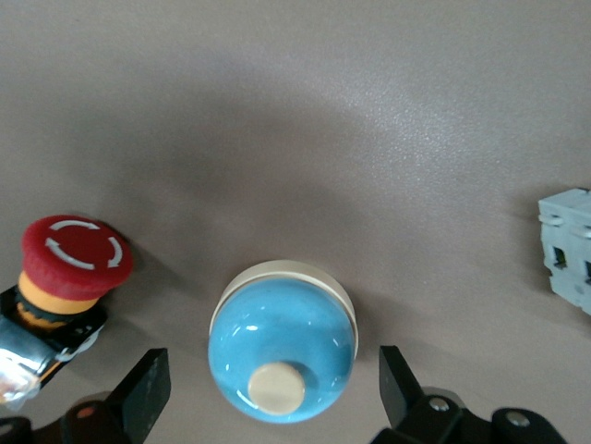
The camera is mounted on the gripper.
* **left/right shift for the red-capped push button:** 2.7 inches left
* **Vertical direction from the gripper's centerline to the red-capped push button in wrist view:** up
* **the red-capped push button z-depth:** 5.0 inches
